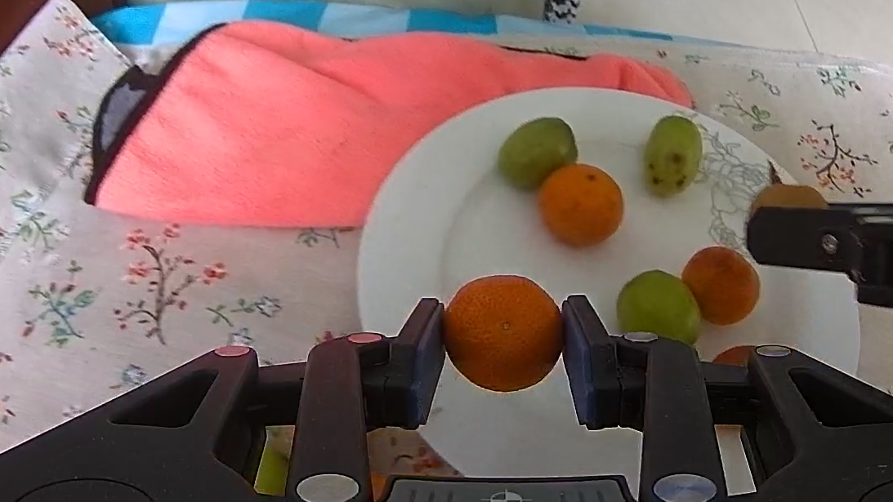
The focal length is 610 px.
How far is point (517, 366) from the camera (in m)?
0.134
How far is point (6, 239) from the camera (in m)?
0.226
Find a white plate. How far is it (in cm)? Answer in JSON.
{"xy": [418, 206], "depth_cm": 24.7}
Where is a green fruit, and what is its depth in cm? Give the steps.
Pixel: (659, 308)
Opposite edges: (617, 297), (699, 312)
Size in pixels = sqrt((699 - 617)^2 + (312 - 297)^2) = 83 px
Physical size ≈ 3.0 cm
Distance = focal length * physical size / size in pixels = 610 * 3.0 / 83 = 22.0 cm
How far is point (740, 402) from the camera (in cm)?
9.0
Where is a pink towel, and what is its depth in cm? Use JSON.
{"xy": [312, 124], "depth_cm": 25.8}
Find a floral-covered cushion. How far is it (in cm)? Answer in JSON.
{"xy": [18, 255], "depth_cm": 22.2}
